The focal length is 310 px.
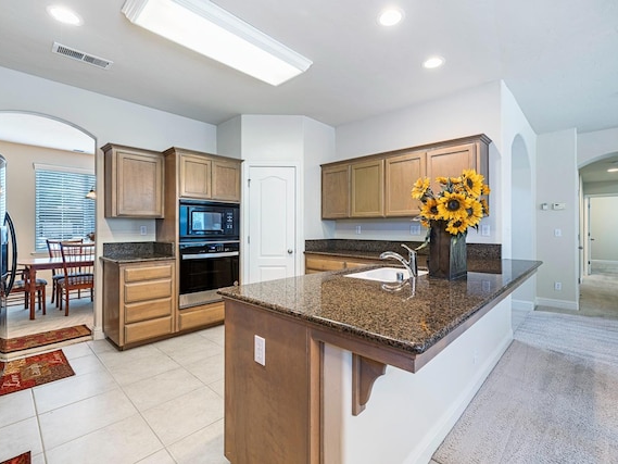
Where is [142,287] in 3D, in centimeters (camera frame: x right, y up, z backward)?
(-175, -58, -335)

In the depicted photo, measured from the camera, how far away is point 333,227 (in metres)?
4.70

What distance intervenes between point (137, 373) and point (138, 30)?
9.19 ft

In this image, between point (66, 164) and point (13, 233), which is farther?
point (66, 164)

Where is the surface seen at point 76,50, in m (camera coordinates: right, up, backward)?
(-1.98, 1.55, -2.74)

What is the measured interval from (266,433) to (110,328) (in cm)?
287

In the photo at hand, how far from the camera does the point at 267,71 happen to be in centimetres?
286

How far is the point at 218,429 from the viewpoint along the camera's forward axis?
196cm

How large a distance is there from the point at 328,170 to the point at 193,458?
11.4 feet

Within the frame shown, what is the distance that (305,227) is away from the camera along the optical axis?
428cm

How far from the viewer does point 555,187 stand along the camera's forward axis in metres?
4.59

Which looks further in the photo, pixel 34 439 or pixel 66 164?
pixel 66 164

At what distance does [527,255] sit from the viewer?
4320 millimetres

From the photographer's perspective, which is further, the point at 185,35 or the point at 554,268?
the point at 554,268

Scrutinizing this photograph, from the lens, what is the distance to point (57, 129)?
15.9 ft

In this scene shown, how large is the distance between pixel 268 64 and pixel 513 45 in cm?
204

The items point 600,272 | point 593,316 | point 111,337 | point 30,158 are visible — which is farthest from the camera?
point 600,272

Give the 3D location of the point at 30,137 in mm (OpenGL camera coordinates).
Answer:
(-4522, 1543, -5253)

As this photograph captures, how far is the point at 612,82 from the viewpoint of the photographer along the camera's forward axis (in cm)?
299

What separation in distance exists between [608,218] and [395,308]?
40.0 ft

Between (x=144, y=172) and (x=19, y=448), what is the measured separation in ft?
8.74

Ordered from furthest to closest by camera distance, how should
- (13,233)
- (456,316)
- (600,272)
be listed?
(600,272)
(13,233)
(456,316)

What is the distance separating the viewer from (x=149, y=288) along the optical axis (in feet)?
11.1
